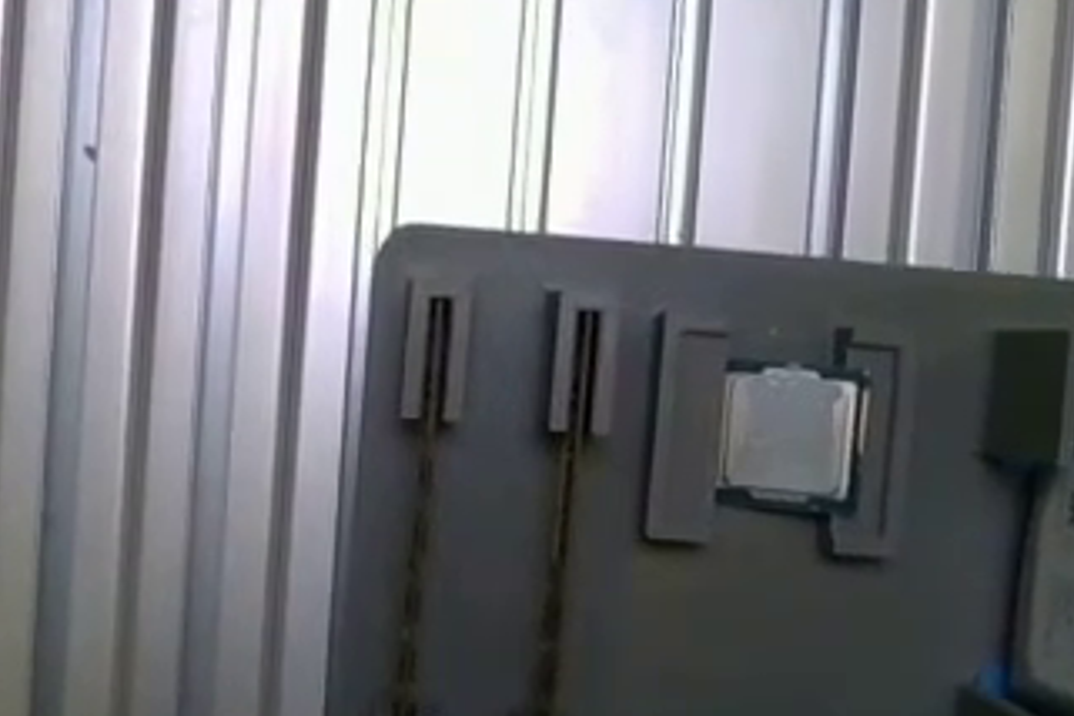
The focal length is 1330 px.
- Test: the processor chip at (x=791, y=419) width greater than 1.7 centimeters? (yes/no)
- yes
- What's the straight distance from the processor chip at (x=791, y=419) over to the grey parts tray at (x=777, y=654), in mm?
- Straight line: 62 millimeters.
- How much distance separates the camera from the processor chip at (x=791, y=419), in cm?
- Around 33.1 centimeters.
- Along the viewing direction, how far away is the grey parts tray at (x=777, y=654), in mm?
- 342 millimeters or so.
